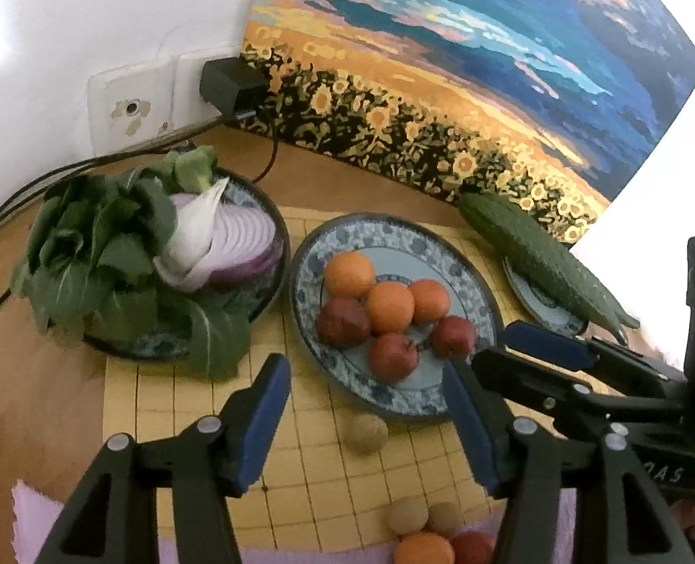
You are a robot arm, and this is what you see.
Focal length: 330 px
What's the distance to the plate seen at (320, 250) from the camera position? roughly 24.1 cm
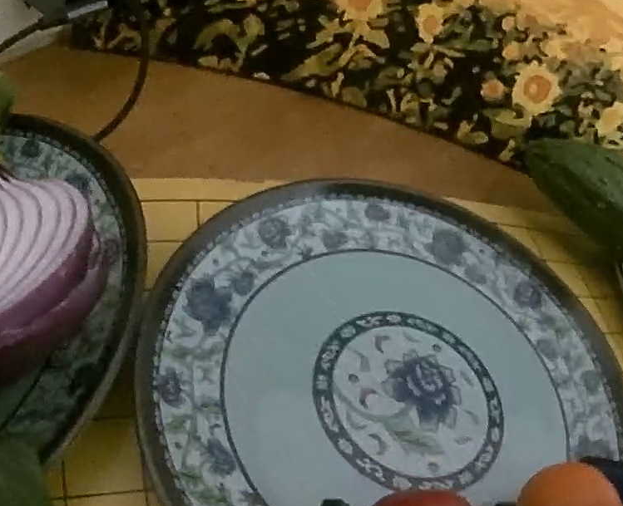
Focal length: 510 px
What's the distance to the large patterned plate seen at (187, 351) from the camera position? roughly 14.1 cm
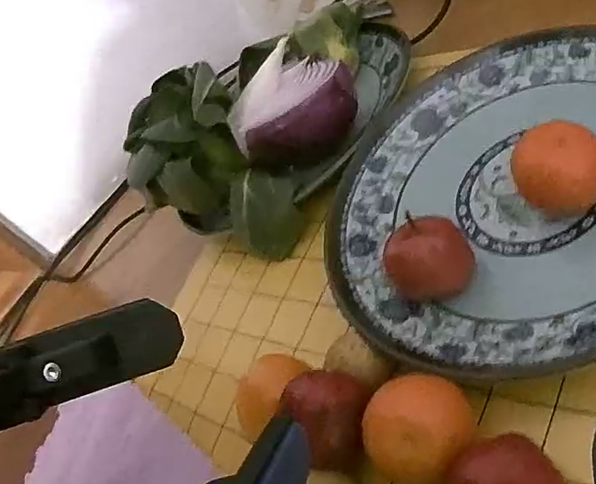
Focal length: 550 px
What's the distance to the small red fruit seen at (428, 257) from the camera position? roughly 18.0 cm
